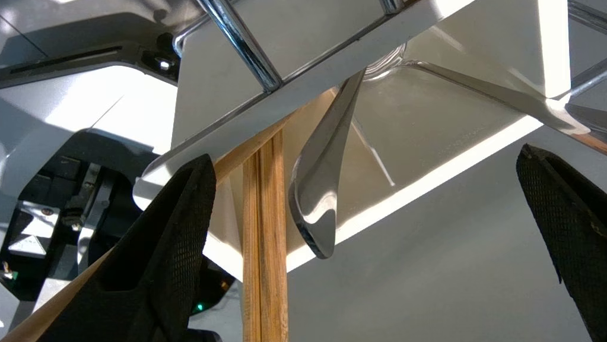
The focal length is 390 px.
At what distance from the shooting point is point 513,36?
0.457ft

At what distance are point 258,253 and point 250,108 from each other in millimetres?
60

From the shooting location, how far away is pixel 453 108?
0.174 meters

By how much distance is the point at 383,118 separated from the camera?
0.195 metres

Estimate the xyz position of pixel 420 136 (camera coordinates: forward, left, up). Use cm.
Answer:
(17.4, -5.4, 1.6)

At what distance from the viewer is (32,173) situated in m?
0.482

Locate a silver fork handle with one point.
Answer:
(317, 202)

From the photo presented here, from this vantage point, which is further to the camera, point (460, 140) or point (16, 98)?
point (16, 98)

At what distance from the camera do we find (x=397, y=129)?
0.185 metres

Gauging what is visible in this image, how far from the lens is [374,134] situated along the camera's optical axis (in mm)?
191

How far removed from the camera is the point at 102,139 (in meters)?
0.479

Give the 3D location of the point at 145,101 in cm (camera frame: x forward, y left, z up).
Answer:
(46.2, 18.3, 8.1)

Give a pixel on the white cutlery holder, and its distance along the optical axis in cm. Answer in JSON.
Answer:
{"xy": [458, 42], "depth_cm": 17.8}

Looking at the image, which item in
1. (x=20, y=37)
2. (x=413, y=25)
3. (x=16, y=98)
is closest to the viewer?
(x=413, y=25)

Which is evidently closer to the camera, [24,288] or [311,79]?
[311,79]

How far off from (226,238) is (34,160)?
0.424 m

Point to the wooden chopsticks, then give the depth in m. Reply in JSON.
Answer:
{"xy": [263, 262], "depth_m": 0.152}

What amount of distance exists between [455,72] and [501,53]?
34 mm

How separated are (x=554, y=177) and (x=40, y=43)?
730 millimetres

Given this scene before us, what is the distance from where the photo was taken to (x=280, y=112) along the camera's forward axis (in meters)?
0.128
